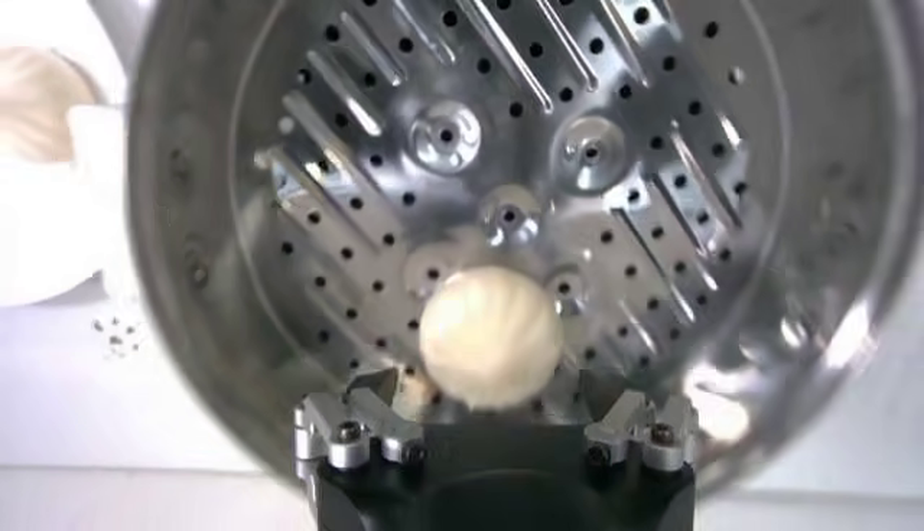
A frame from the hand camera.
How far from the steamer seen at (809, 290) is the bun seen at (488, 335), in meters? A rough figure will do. approx 0.15 meters
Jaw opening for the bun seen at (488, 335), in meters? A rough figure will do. It's about 0.07 meters across.
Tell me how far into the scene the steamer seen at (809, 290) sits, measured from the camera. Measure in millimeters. Its depth is about 220 millimeters.
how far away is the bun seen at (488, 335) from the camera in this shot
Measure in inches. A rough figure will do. 9 inches from the camera.
